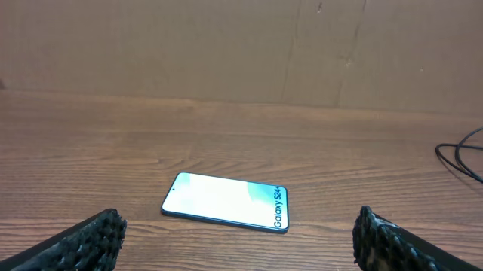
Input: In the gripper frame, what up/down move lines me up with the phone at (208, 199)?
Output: Down: 14.2 cm
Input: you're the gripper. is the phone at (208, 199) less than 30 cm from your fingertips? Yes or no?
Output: Yes
